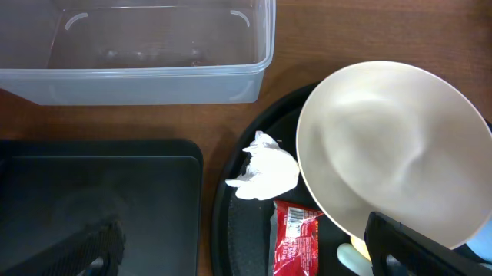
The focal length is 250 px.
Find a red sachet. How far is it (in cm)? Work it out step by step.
Location: (294, 222)
Edges: (271, 237), (317, 241)
Size in pixels = √((317 − 271)² + (241 − 237)²) = 46 px
True size ≈ 5.0 cm
Distance = focal length × true size / size in pixels = 250 × 5.0 / 46 = 27.2 cm
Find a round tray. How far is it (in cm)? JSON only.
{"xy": [240, 234], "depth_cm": 27.3}
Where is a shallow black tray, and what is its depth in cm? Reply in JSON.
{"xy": [74, 182], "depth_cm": 29.4}
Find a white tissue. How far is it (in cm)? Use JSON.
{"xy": [270, 177], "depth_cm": 25.9}
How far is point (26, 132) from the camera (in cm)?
31.7
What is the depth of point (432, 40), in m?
0.356
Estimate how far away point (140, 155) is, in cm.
30.3
